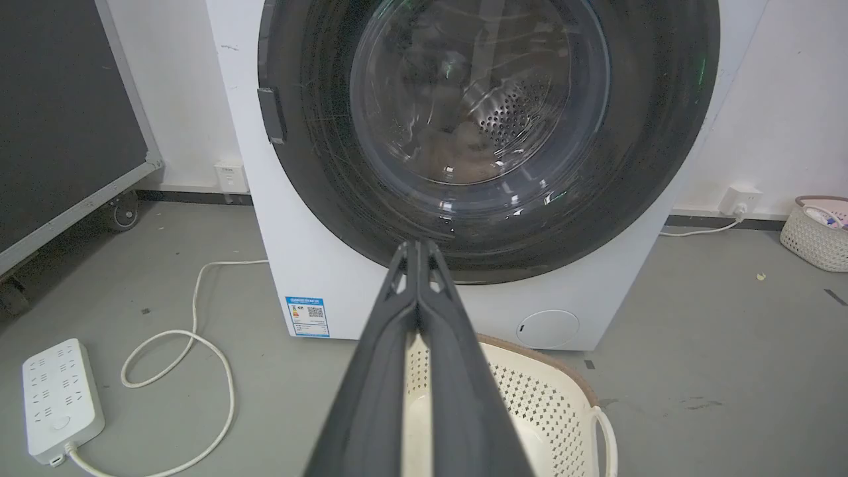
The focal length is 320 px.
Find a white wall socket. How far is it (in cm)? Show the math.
Position in the image: (740, 196)
Edges: (732, 215), (749, 185)
Span in pixels = √((749 − 732)² + (215 − 185)²) = 34 px
True span ≈ 10.3 cm
Distance from the camera = focal length × true span ÷ span in pixels = 320 × 10.3 ÷ 34 = 96.9 cm
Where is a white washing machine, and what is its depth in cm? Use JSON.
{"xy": [481, 124], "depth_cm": 44.4}
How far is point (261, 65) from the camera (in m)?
0.347
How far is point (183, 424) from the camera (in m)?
0.528
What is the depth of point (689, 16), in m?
0.287
